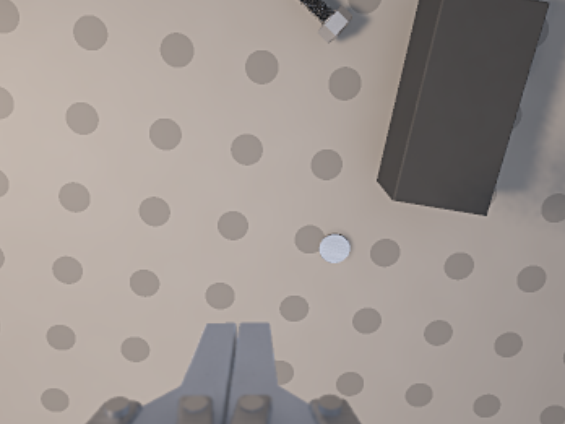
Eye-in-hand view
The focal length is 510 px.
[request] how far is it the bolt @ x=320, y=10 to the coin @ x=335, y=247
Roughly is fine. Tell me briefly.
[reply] Straight line: 13 cm.
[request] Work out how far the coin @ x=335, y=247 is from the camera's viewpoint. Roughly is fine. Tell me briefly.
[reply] Roughly 30 cm.
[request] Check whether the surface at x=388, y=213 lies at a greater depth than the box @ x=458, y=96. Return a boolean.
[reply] true
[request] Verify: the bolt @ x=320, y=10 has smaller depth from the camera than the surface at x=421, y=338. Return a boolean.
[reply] true
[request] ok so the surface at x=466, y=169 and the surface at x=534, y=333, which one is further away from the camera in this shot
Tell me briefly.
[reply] The surface at x=534, y=333.
